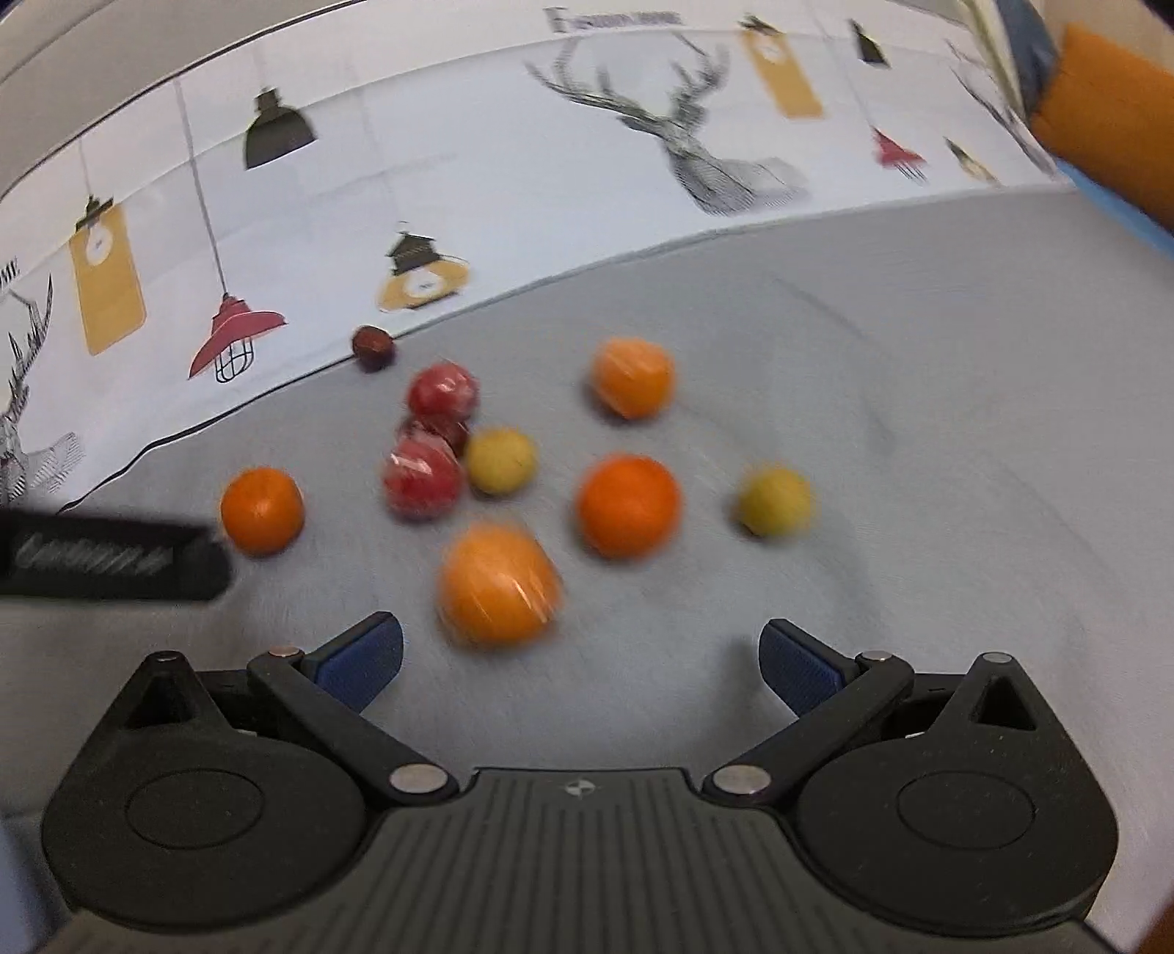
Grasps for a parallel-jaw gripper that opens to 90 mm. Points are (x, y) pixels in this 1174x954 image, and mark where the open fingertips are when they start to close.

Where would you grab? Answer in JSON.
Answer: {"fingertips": [[367, 501], [561, 449]]}

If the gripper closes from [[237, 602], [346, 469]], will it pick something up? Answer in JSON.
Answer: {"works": false, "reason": "slips"}

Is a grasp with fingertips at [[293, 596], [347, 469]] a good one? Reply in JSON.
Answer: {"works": false, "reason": "misses"}

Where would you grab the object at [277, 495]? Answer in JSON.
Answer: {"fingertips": [[222, 565], [321, 477]]}

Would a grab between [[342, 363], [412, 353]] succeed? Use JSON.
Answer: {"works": true}

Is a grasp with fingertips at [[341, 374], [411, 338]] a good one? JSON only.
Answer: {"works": true}

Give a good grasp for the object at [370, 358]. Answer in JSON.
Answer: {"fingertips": [[348, 375], [404, 337]]}

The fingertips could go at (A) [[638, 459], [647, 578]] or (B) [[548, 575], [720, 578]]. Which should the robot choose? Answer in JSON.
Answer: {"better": "A", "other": "misses"}

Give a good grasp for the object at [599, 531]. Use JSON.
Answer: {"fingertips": [[550, 522], [709, 511]]}

